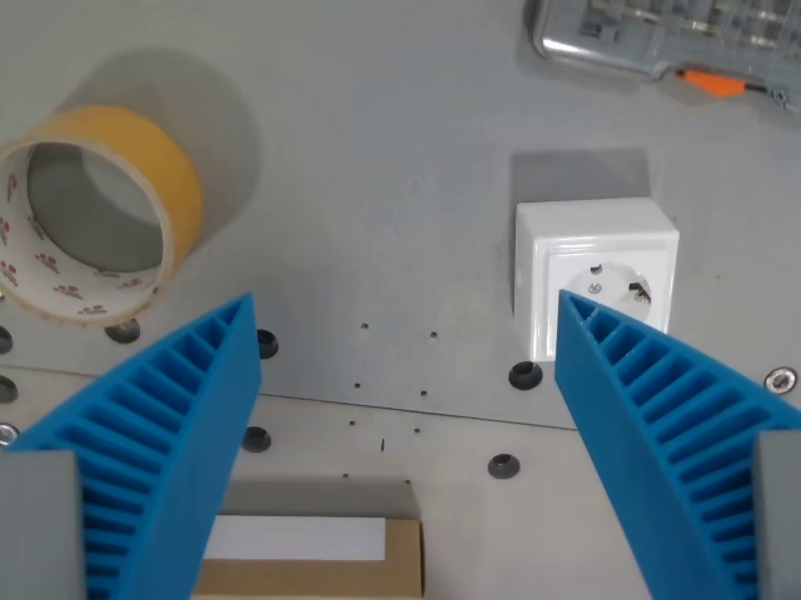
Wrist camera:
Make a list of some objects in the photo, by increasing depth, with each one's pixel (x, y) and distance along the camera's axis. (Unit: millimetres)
1. clear plastic case: [757, 43], 310 mm
2. white power socket: [620, 254], 320 mm
3. yellow tape roll: [34, 273], 343 mm

